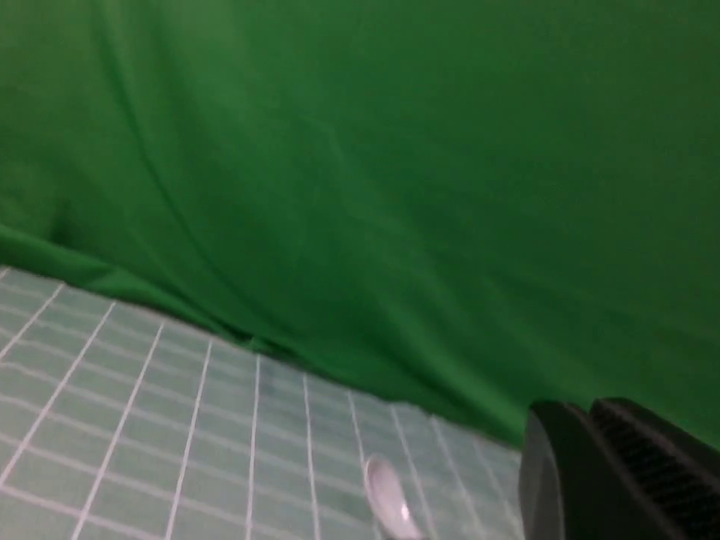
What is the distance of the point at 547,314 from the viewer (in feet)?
2.372

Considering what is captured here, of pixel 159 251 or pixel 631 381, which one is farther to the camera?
pixel 631 381

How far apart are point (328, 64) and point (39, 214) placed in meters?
0.311

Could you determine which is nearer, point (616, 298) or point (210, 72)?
point (210, 72)

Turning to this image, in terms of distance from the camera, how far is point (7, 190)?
0.638 m

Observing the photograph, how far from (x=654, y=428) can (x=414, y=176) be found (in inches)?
22.77

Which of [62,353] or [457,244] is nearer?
[62,353]

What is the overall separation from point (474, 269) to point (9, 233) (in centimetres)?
44.6

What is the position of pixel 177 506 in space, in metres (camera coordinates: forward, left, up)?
(0.407, 0.111, -0.145)

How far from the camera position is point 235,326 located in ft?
2.222

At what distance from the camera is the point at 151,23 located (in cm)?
61.5

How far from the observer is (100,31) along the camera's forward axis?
2.016 feet

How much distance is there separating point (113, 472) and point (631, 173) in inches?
21.66

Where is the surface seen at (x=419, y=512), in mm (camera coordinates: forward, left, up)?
(527, -46, -188)

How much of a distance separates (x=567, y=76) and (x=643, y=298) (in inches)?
9.66

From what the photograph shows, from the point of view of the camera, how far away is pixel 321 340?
700mm

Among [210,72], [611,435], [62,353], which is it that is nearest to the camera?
[611,435]

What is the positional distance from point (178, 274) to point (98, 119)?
0.167 m

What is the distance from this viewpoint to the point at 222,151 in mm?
643

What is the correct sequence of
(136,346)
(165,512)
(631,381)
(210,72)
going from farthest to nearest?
1. (631,381)
2. (210,72)
3. (136,346)
4. (165,512)

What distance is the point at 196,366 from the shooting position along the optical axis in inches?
22.79

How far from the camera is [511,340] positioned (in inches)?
28.31

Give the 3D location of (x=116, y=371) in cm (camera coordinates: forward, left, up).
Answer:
(51.3, 18.8, -7.9)
